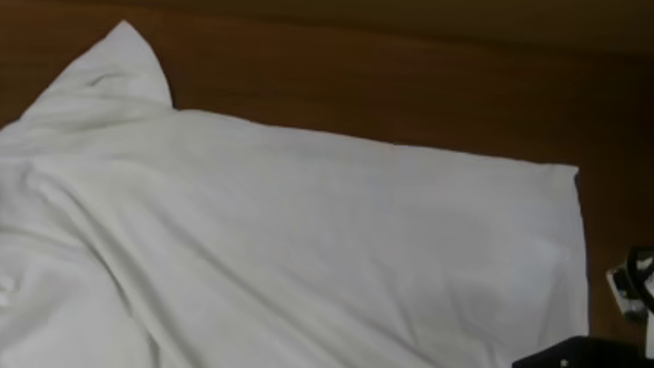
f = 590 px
Query: What's the depth of the spot at pixel 378,128 in this frame?
Result: Approx. 59.3 cm
Query: Let me know the depth of the spot at pixel 159,304.
Result: Approx. 44.8 cm
Query: How far does the spot at pixel 159,304 sit from the spot at pixel 626,119?
Result: Approx. 57.4 cm
